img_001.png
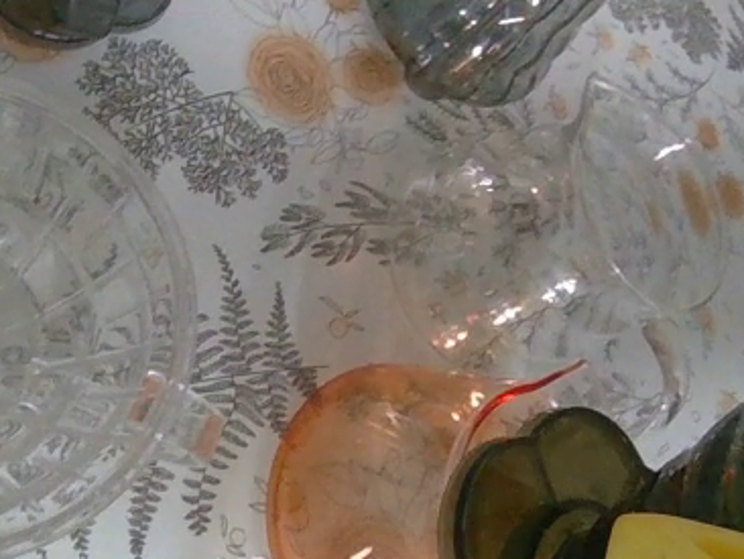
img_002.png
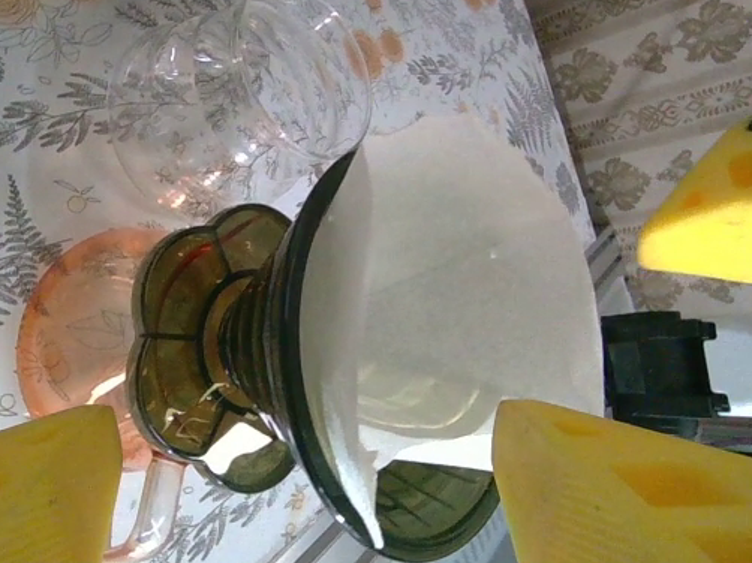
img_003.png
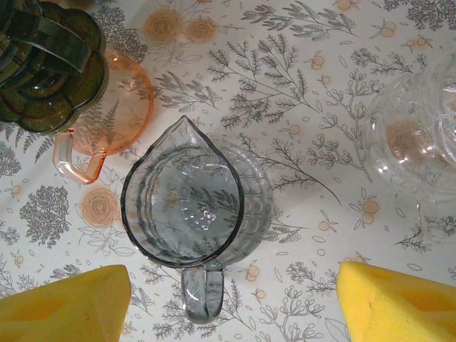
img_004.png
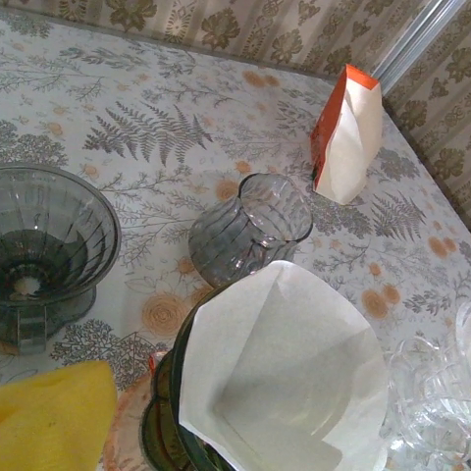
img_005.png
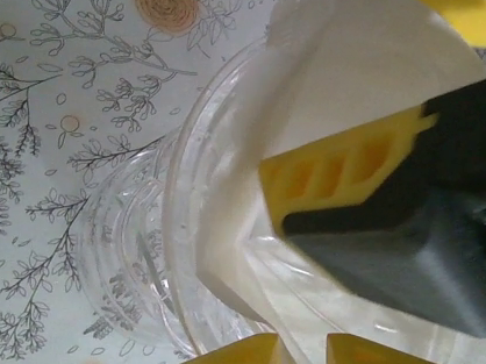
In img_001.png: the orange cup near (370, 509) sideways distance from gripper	Right: 0.03 m.
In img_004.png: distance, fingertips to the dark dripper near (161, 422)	0.15 m.
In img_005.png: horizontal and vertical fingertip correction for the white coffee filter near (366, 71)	Right: 0.02 m; up: 0.05 m.
